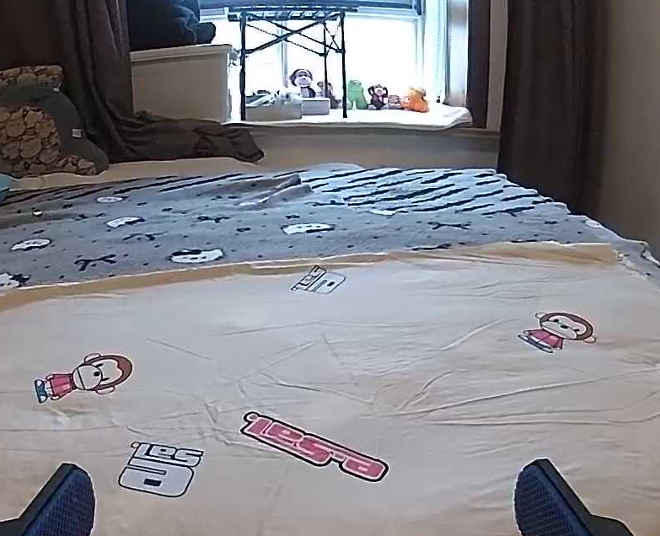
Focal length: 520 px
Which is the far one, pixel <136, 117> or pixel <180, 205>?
Pixel <136, 117>.
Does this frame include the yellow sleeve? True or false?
False.
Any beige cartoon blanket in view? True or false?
True.
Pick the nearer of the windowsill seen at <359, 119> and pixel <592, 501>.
Pixel <592, 501>.
